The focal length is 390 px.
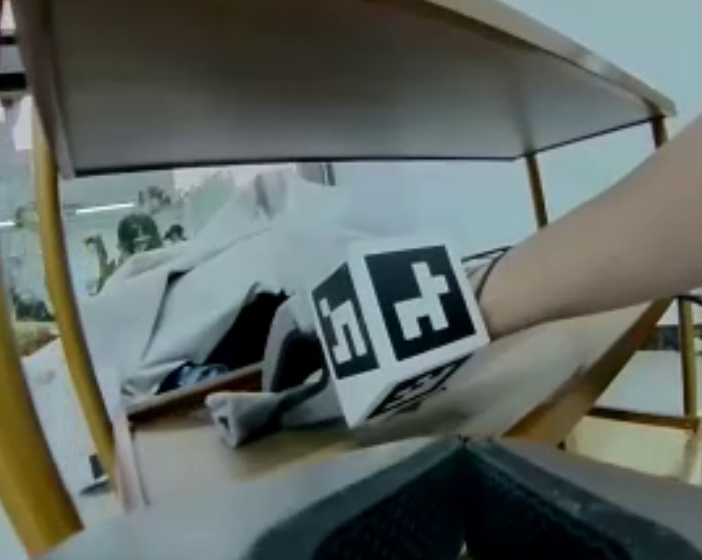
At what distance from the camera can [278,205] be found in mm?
706

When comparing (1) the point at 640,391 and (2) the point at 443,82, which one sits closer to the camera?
(2) the point at 443,82

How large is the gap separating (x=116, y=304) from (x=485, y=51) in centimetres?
53.8

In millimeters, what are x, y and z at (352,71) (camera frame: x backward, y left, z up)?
(-206, 3, 115)

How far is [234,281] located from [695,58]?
143.6 cm

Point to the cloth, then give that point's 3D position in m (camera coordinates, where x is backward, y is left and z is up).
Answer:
[250,409], at (-0.284, 0.074, -0.092)

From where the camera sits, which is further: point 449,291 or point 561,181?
point 561,181

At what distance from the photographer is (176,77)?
18.0 centimetres

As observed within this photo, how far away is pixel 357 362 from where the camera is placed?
7.31 inches

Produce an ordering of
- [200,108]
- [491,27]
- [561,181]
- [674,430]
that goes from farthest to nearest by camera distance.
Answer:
[561,181], [674,430], [200,108], [491,27]

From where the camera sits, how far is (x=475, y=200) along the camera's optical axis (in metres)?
0.788

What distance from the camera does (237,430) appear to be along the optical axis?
0.274 meters

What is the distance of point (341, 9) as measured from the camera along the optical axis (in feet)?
0.457

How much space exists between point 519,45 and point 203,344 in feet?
1.664

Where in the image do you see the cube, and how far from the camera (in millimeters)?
(396, 331), 172 millimeters

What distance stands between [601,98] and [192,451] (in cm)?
44.9

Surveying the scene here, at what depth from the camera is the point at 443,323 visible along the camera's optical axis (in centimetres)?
18.4

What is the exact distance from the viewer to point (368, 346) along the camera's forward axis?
0.174 meters

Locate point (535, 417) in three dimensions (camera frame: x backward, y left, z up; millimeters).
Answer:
(-207, -104, -83)
